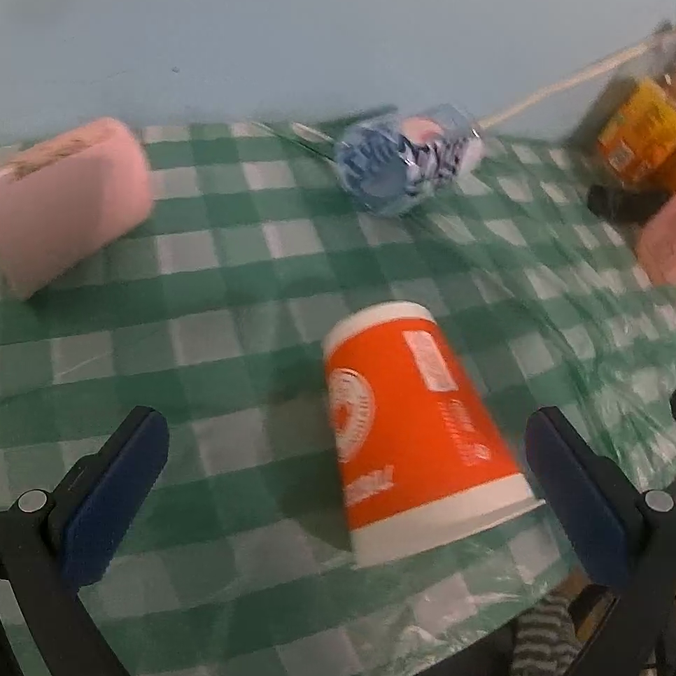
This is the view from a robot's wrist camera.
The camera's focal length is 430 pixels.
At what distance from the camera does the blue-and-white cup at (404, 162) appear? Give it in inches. Depth: 10.4 in.
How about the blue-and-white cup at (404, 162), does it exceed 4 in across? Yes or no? no
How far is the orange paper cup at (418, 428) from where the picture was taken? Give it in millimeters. Its depth is about 158 mm.
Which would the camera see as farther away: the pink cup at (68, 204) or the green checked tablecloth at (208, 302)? The green checked tablecloth is further away.
